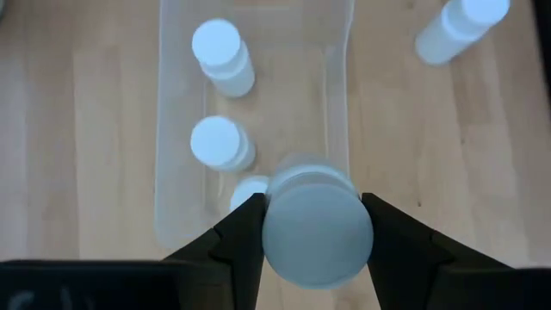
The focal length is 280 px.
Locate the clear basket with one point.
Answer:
[337,112]

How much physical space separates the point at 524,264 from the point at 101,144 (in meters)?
0.44

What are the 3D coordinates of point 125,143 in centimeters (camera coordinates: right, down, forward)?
(-15.6, -1.4, 28.2)

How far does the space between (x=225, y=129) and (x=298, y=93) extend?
0.359ft

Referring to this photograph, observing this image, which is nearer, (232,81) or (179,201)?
(232,81)

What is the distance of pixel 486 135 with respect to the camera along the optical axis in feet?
0.93

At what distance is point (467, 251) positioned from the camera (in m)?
0.06

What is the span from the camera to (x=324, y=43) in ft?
0.96

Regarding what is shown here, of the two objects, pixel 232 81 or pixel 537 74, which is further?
pixel 537 74

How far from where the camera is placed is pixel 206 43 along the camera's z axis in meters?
0.21

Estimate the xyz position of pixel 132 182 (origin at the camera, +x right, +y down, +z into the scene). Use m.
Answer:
(-0.146, 0.025, 0.278)

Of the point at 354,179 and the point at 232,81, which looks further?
the point at 354,179

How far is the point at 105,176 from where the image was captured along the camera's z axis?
0.28 metres

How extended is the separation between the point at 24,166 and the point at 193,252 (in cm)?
32.3

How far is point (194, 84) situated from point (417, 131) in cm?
23.6

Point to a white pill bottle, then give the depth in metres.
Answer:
(316, 226), 0.095 metres

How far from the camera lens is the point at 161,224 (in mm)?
274

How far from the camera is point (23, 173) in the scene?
0.28m

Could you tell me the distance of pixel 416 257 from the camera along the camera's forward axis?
64 mm
